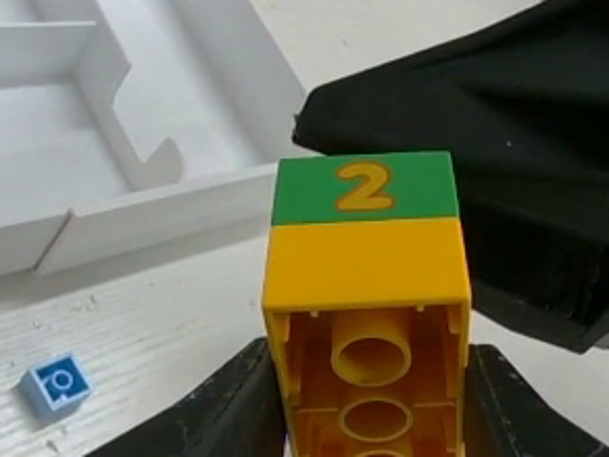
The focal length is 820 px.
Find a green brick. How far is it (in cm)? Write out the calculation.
Pixel: (388, 186)
Edges: (277, 192), (454, 183)
Size in pixels = √((454 - 277)² + (192 - 183)²) = 177 px
Physical size ≈ 2.9 cm
Depth = focal length × physical size / size in pixels = 820 × 2.9 / 177 = 13.4 cm
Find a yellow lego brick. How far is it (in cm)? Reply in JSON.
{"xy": [366, 301], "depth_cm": 12.0}
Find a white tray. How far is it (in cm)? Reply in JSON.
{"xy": [19, 69], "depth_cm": 31.2}
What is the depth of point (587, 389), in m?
0.47
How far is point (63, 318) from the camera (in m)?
0.29
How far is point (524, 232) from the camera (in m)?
0.21
